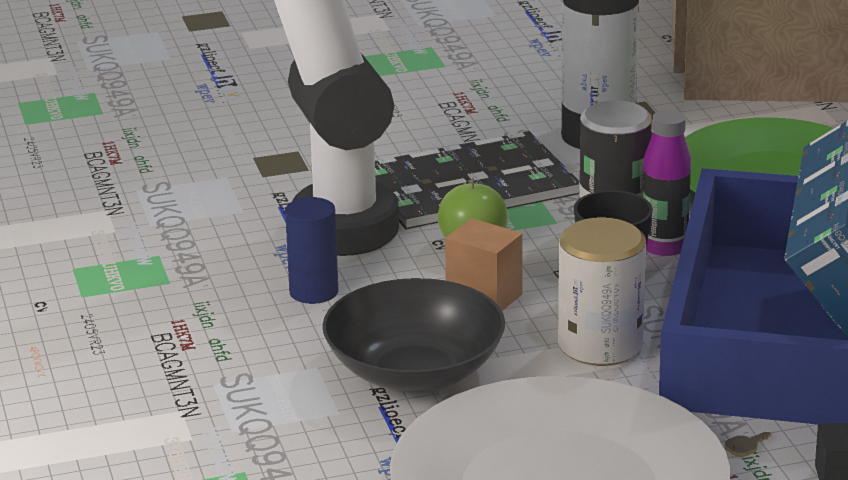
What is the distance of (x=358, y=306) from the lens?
6.918ft

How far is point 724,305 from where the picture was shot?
2.16 metres

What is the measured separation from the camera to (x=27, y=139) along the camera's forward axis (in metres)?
2.49

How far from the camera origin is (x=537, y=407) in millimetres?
2002

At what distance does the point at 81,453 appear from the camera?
197.5 centimetres

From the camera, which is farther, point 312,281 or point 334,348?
point 312,281

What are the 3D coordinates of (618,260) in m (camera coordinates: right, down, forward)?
(0.164, 0.017, 2.027)

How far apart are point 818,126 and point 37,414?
0.87m

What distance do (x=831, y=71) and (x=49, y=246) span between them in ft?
2.73

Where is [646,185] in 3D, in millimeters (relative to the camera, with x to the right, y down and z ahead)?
(206, -50, 2226)

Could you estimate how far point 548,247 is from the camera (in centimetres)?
226.6

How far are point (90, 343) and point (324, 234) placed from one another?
0.23 metres

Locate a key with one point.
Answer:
(745,444)

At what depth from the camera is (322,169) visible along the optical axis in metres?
2.24

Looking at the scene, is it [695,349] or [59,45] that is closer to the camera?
[695,349]

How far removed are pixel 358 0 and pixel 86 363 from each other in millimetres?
820

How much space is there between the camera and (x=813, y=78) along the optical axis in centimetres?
251.8

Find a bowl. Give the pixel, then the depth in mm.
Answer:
(414,332), 2118 mm
